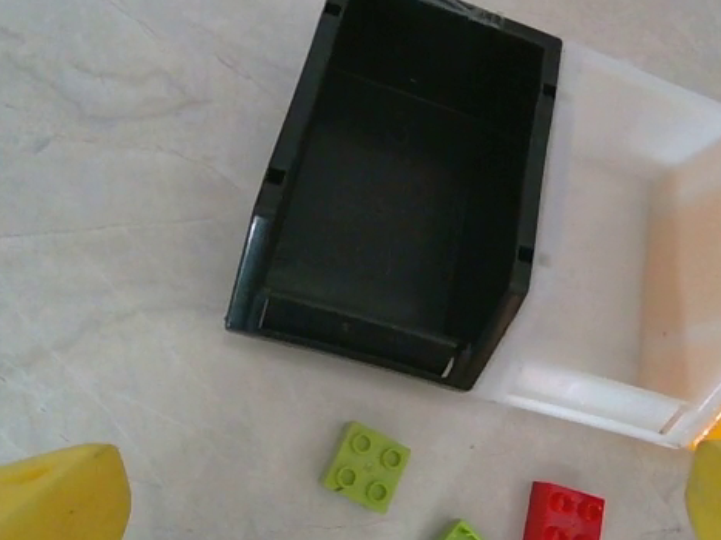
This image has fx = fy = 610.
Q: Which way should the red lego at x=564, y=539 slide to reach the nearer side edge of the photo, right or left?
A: right
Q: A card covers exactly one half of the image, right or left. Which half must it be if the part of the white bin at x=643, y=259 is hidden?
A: right
